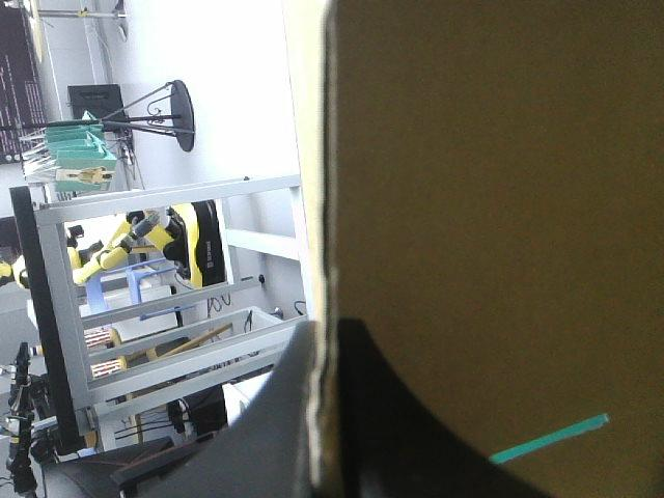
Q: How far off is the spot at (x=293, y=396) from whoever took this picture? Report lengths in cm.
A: 8.4 centimeters
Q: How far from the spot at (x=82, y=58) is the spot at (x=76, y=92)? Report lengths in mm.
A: 381 millimeters
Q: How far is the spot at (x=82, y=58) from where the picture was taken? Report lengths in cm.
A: 471.9 centimeters
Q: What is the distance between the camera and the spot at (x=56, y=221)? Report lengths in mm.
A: 1533 millimeters
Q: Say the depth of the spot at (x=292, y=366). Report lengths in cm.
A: 9.4 centimeters
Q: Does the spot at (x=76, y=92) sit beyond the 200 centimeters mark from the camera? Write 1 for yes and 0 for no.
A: 1
